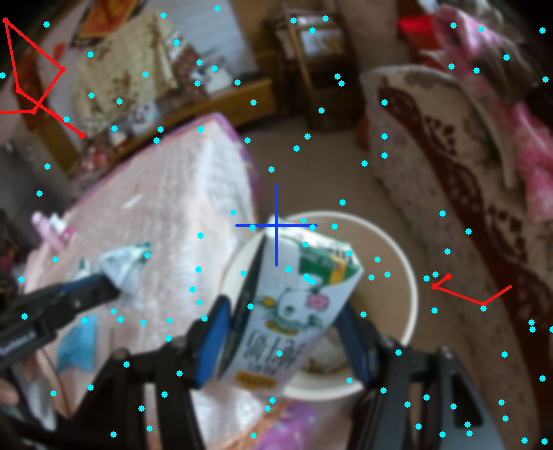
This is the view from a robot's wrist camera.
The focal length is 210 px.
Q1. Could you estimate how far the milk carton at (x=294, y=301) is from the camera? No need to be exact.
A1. 9 cm

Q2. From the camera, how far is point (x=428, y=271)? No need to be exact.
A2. 56 cm

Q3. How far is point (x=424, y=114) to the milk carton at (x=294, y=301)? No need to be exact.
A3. 52 cm

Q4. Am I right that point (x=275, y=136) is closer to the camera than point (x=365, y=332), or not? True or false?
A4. False

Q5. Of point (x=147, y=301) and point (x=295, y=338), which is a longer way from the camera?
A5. Point (x=147, y=301)

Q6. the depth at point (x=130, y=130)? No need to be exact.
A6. 121 cm

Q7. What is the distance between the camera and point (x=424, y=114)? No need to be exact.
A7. 33 cm

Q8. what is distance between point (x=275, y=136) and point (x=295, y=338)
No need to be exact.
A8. 146 cm

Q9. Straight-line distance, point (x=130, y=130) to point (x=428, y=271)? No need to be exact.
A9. 204 cm

